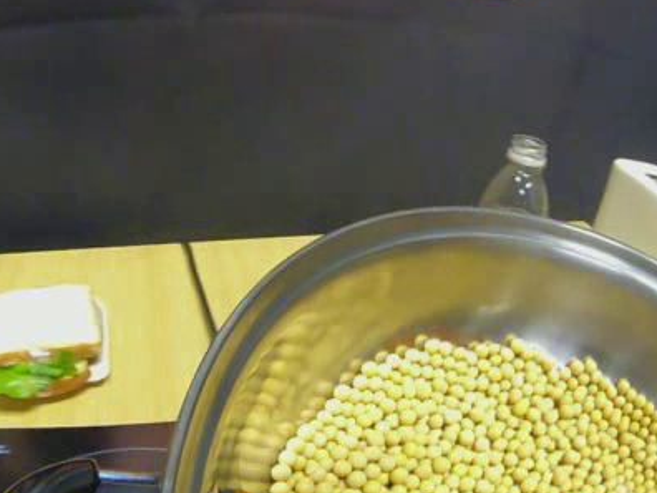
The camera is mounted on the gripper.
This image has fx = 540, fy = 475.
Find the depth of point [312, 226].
67.6 cm
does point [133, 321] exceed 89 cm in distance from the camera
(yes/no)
no
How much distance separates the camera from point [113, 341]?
43.8 cm
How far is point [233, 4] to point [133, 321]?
37.9 cm
